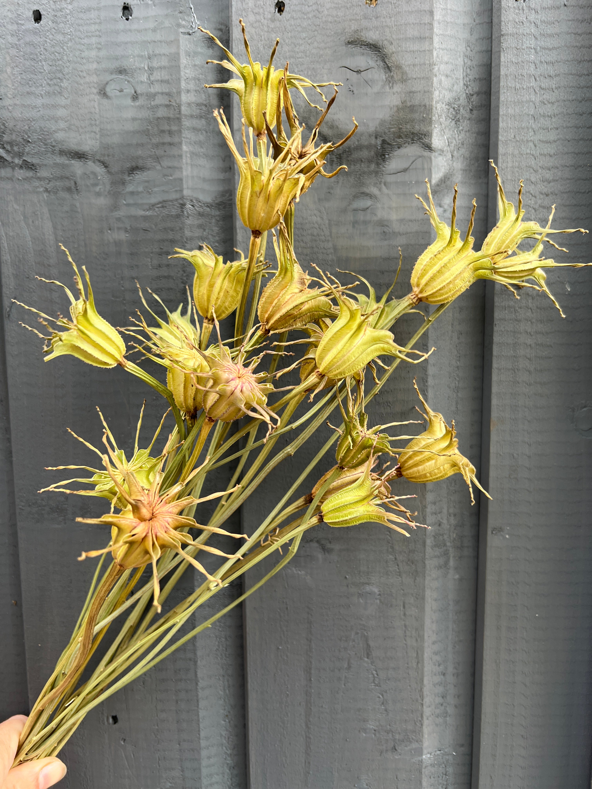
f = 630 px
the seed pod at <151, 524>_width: 6.0 centimeters
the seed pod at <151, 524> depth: 22.7 centimeters
